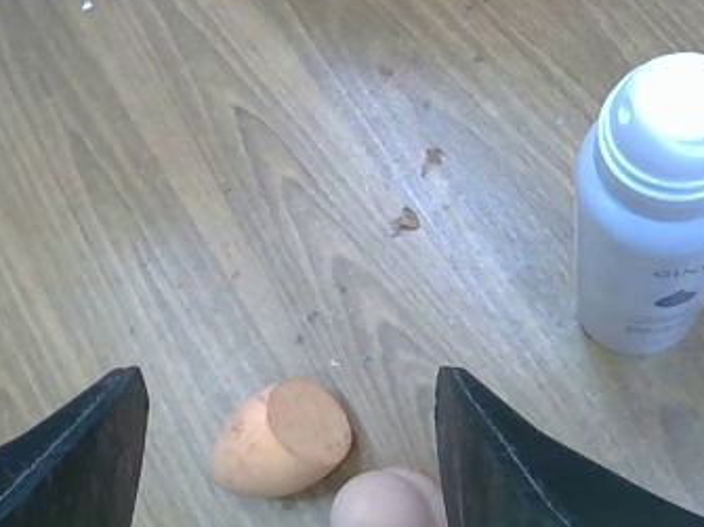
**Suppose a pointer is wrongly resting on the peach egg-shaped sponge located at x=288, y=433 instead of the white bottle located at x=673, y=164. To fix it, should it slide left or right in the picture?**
right

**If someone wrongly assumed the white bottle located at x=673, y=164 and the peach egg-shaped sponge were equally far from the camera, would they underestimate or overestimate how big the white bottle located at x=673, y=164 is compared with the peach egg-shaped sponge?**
overestimate

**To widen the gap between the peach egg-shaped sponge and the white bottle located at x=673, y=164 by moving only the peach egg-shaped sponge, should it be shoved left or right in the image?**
left

